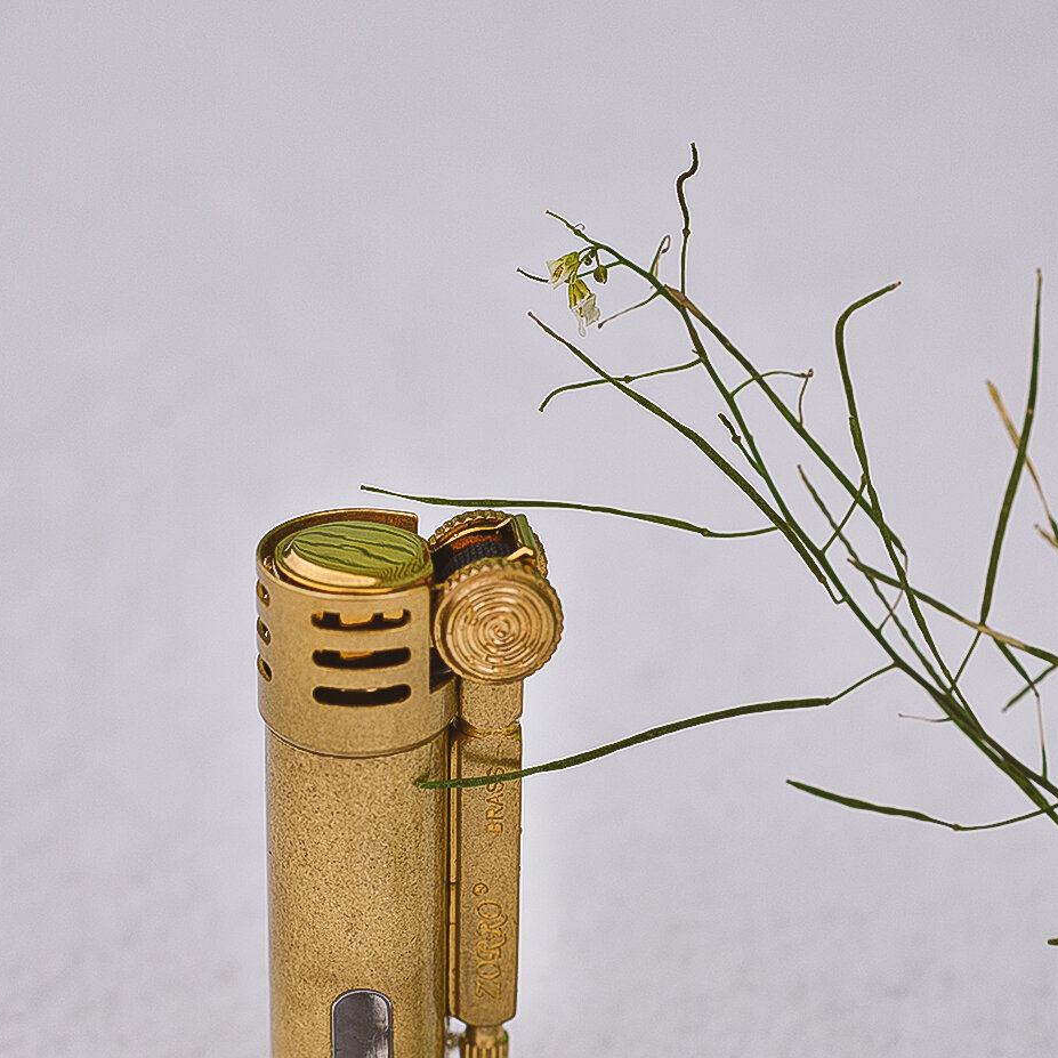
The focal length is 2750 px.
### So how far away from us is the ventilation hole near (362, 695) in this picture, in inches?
The ventilation hole near (362, 695) sits about 10.0 inches away.

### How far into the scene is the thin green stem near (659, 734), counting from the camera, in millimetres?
About 234 millimetres.

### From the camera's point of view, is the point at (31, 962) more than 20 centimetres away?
Yes.

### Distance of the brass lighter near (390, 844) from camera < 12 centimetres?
No.

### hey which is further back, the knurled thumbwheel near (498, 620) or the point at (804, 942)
The point at (804, 942) is the more distant one.

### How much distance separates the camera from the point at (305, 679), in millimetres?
Estimated at 253 millimetres.

